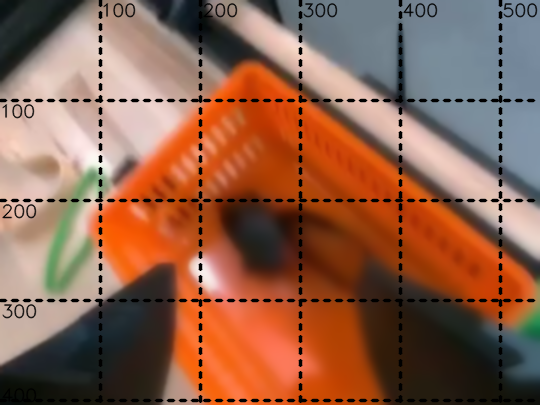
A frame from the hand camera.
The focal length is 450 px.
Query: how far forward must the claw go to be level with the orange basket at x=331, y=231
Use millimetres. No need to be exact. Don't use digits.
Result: one hundred nine millimetres
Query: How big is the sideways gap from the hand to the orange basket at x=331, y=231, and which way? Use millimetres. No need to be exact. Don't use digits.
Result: right by forty millimetres
